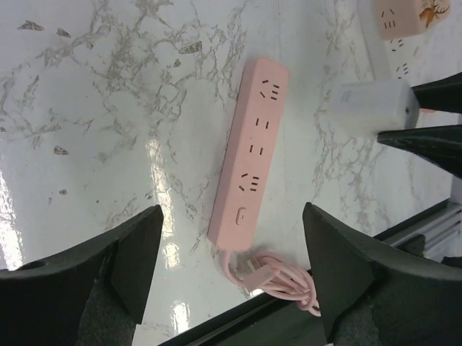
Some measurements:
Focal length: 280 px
The pink power strip near (258,112) width? Report lengths in centimetres.
=> 4.9cm.
how big is the pink power strip near (258,112) lengthwise
Report lengths in centimetres.
=> 20.1cm.
